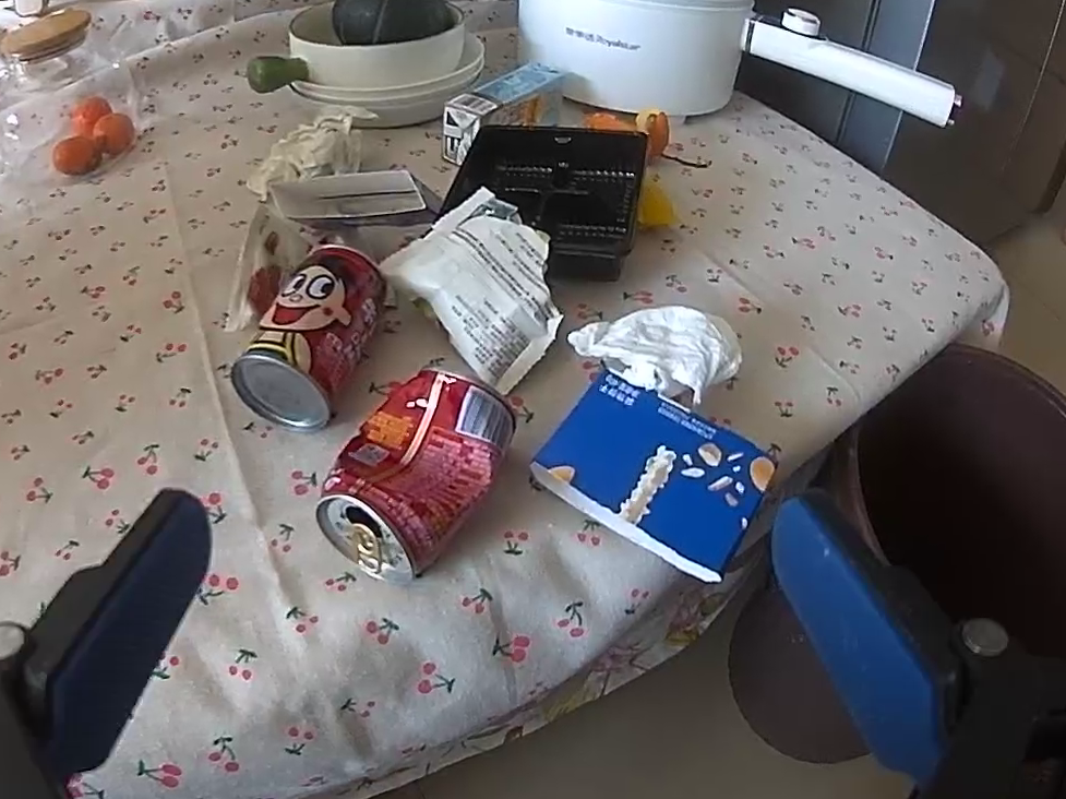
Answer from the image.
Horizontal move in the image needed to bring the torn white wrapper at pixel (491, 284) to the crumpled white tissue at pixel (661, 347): right.
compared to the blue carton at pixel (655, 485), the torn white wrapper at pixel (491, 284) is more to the left in this shot.
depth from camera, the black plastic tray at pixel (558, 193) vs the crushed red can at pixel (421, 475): farther
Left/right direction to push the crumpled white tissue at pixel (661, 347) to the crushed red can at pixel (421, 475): left.
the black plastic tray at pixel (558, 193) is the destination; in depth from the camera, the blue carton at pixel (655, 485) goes farther
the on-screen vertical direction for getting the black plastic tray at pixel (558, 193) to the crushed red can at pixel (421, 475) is down
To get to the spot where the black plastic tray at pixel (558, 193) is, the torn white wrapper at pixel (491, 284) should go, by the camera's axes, 4.0cm right, 5.6cm up and 5.9cm forward.
